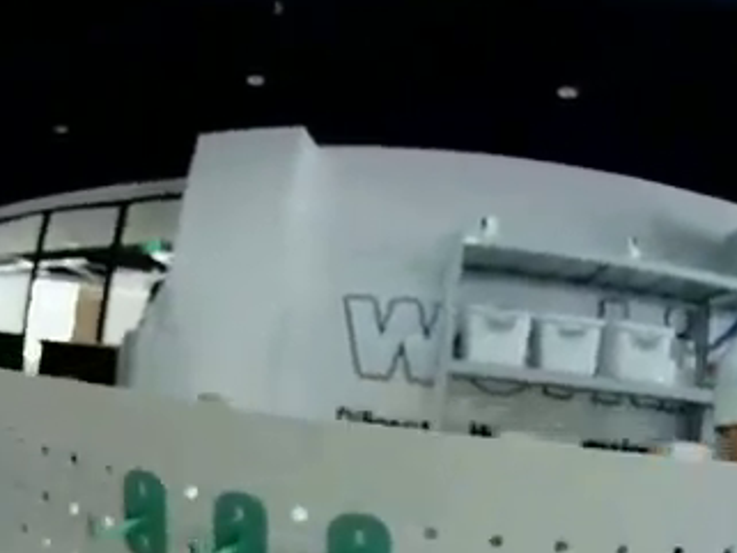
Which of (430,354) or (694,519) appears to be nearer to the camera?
(694,519)

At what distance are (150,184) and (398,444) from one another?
4076 millimetres

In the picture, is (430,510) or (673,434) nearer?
(430,510)

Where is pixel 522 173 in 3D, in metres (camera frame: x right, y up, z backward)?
(0.898, 0.655, -2.807)

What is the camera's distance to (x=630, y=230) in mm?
2600

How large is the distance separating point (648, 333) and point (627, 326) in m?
0.110

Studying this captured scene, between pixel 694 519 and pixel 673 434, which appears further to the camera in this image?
pixel 673 434

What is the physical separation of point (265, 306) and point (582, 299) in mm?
1757

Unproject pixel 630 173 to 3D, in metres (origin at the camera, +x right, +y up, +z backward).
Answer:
(1.598, 0.734, -2.724)

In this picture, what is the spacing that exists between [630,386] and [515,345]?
54.8 centimetres

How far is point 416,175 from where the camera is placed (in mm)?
2929

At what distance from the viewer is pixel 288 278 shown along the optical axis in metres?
2.778

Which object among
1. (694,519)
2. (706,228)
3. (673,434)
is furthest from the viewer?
(706,228)

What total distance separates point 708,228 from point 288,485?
3.176 m

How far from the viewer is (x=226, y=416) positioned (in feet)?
0.625

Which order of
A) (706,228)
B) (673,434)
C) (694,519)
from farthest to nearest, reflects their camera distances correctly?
(706,228) → (673,434) → (694,519)

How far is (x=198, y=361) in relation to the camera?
2.639 m

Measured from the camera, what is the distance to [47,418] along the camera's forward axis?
21.2 cm

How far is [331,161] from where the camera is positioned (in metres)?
3.060

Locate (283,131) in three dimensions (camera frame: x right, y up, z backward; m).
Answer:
(-0.529, 0.908, -2.899)

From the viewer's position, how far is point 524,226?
2.730 meters

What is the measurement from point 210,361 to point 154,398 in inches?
102.19

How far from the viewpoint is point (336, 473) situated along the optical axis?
176 mm
